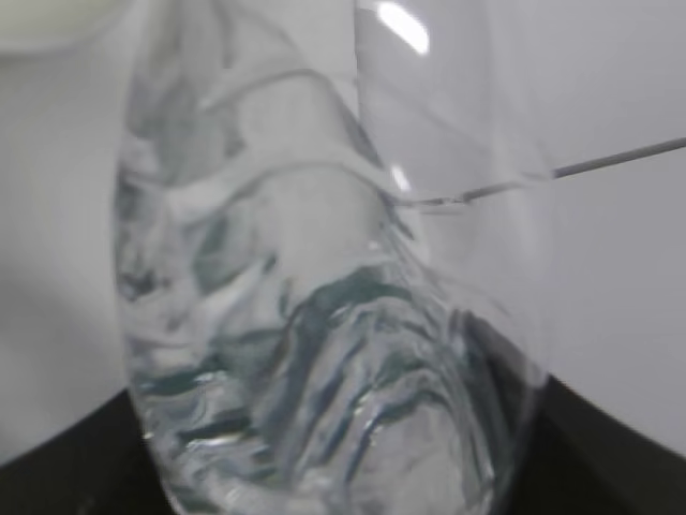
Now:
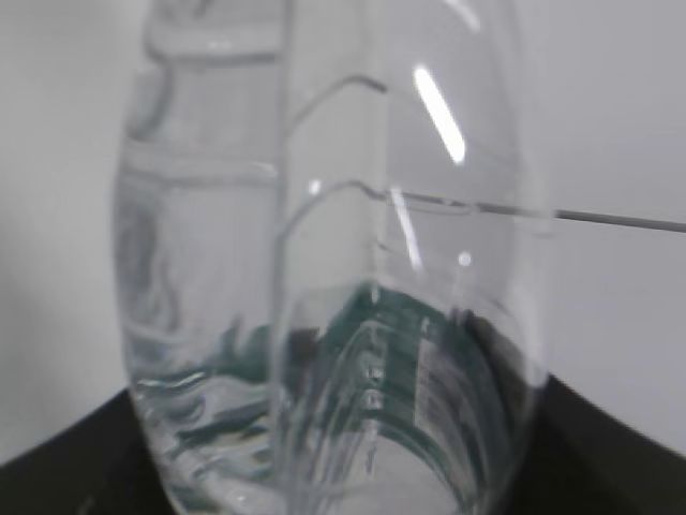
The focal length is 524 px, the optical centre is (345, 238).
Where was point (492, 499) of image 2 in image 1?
on the gripper
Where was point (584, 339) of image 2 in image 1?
out of view
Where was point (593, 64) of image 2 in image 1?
out of view
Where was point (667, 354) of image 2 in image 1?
out of view
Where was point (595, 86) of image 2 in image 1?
out of view
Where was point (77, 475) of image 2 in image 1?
on the gripper
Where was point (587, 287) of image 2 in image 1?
out of view
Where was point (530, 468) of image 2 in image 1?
on the gripper
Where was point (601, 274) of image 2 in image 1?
out of view
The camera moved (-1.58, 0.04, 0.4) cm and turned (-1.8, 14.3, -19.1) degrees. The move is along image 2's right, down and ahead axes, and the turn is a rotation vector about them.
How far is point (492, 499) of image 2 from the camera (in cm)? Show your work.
Same point in image 1: it moves with the camera, so can't triangulate
Depth ≈ 9.9 cm
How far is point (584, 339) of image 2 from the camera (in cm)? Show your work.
Same point in image 1: out of view, so can't triangulate
Depth ≈ 27.4 cm
